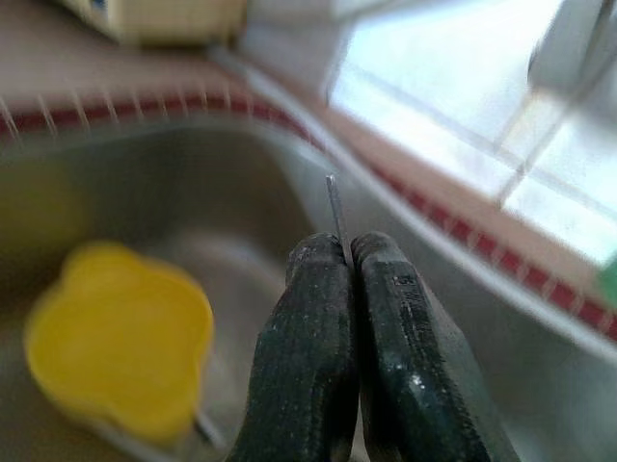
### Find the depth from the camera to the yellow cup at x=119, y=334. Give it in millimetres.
238 millimetres

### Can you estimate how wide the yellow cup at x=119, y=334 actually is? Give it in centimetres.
10.9 centimetres

